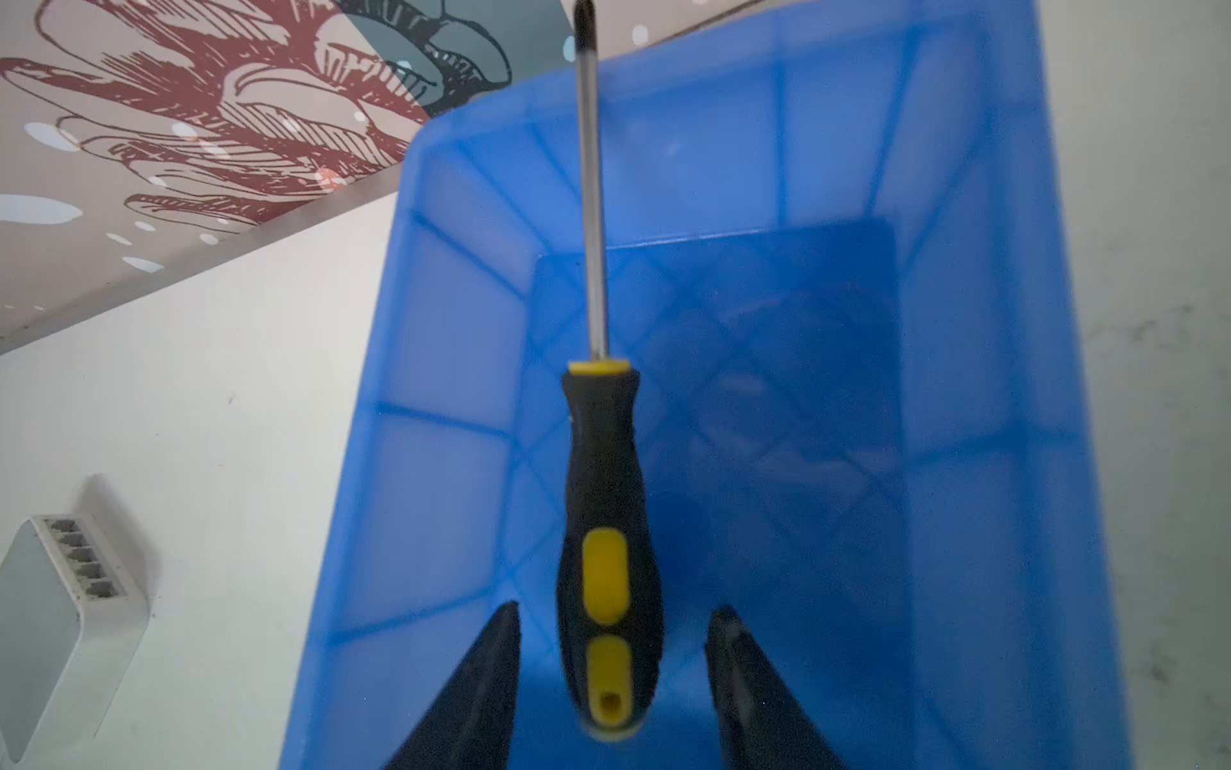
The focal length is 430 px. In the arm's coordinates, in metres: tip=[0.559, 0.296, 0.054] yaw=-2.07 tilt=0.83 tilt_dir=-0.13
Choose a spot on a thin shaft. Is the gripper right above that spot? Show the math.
Thin shaft: at (592, 97)
Where the gripper would land: (614, 627)
Gap right in the picture ~ 0.007 m, after correcting for the viewing angle (in raw pixels, the point is left of the landing spot)
Gap up in the picture ~ 0.105 m
Picture right, in the arm's axes = (cos(yaw), sin(yaw)) = (cos(-2.07), sin(-2.07)) = (-0.479, -0.878)
Picture up, in the arm's axes = (-sin(yaw), cos(yaw)) = (0.878, -0.479)
Move = gap right * picture right + gap up * picture up = 0.007 * (-0.479, -0.878) + 0.105 * (0.878, -0.479) = (0.089, -0.056) m
New position = tip + move = (0.559, 0.296) + (0.089, -0.056) = (0.648, 0.240) m
Length of the move = sqrt(0.089**2 + (-0.056)**2) = 0.105 m
Lined up (within 0.02 m)? 0.105 >= 0.02, so no
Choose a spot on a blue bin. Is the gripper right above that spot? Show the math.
Blue bin: at (844, 314)
Where the gripper would land: (614, 627)
Gap right in the picture ~ 0.058 m
Gap up in the picture ~ 0.073 m
Picture right, in the arm's axes = (cos(yaw), sin(yaw)) = (cos(-2.07), sin(-2.07)) = (-0.479, -0.878)
Picture up, in the arm's axes = (-sin(yaw), cos(yaw)) = (0.878, -0.479)
Move = gap right * picture right + gap up * picture up = 0.058 * (-0.479, -0.878) + 0.073 * (0.878, -0.479) = (0.036, -0.086) m
New position = tip + move = (0.559, 0.296) + (0.036, -0.086) = (0.595, 0.210) m
Length of the move = sqrt(0.036**2 + (-0.086)**2) = 0.093 m
Lined up (within 0.02 m)? 0.093 >= 0.02, so no
